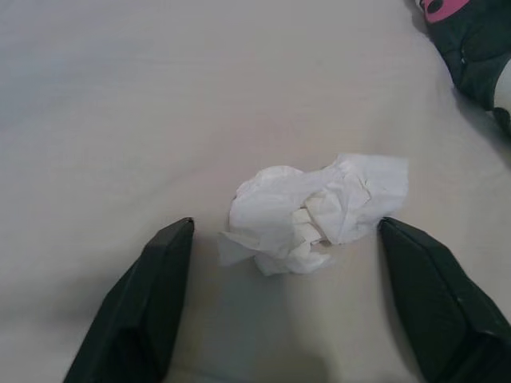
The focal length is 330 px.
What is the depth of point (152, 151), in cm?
11.8
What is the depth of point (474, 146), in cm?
12.8
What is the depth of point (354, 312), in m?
0.094
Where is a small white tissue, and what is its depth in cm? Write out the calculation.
Position in the image: (288, 209)
Edge pixels: (228, 230), (403, 200)
Size in the image = √((403 − 228)² + (230 − 200)²) = 178 px
True size ≈ 5.8 cm
Distance from the camera = focal length × true size ÷ size in the image = 330 × 5.8 ÷ 178 = 10.8 cm
